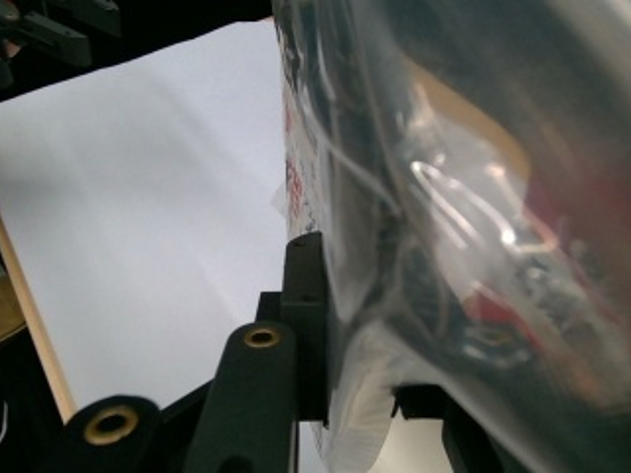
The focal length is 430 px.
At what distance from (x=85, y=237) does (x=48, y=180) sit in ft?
0.322

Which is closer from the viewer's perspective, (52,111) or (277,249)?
(277,249)

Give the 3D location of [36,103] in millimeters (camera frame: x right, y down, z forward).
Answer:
(-357, -170, 544)

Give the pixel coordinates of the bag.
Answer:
[448,198]

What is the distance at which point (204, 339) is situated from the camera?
0.377 m

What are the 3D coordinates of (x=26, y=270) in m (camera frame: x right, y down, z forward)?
(-0.279, 0.033, 0.411)

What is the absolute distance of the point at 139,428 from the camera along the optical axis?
0.057m

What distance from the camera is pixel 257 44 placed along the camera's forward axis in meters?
0.631

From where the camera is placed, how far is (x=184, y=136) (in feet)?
1.691

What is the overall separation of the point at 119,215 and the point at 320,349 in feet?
1.383

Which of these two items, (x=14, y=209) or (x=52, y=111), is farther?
(x=52, y=111)

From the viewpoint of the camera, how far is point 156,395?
1.147 feet

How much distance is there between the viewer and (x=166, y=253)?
1.392 ft

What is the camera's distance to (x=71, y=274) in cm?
41.0

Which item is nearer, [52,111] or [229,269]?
[229,269]

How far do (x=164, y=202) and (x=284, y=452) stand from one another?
0.442 m

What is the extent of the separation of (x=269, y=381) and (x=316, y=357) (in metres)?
0.018

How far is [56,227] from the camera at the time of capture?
0.439 meters
